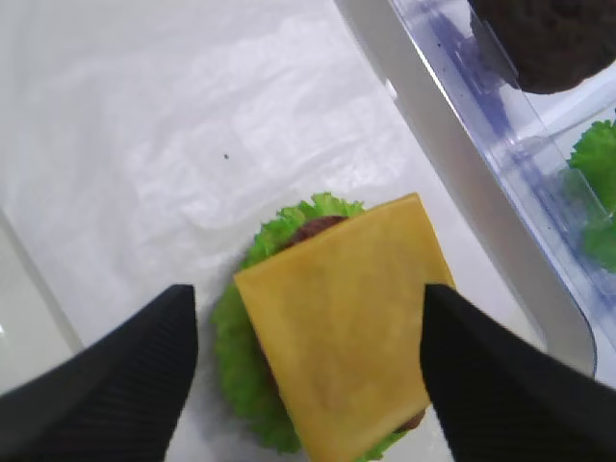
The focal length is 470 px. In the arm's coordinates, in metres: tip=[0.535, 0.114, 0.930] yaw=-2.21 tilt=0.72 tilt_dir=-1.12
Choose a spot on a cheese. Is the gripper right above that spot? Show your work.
Cheese: at (334, 303)
Where the gripper would land: (248, 322)
Offset right in the image ≈ 0.035 m
Offset up in the image ≈ 0.007 m
Image right, in the arm's axes = (cos(yaw), sin(yaw)) = (cos(-2.21), sin(-2.21)) = (-0.597, -0.803)
Image up, in the arm's axes = (-sin(yaw), cos(yaw)) = (0.803, -0.597)
Move = offset right × image right + offset up × image up = 0.035 × (-0.597, -0.803) + 0.007 × (0.803, -0.597) = (-0.015, -0.032) m
New position = tip + move = (0.535, 0.114) + (-0.015, -0.032) = (0.520, 0.082) m
Length of the move = √((-0.015)² + (-0.032)²) = 0.035 m
Lined up (within 0.02 m)? 0.035 ≥ 0.02, so no
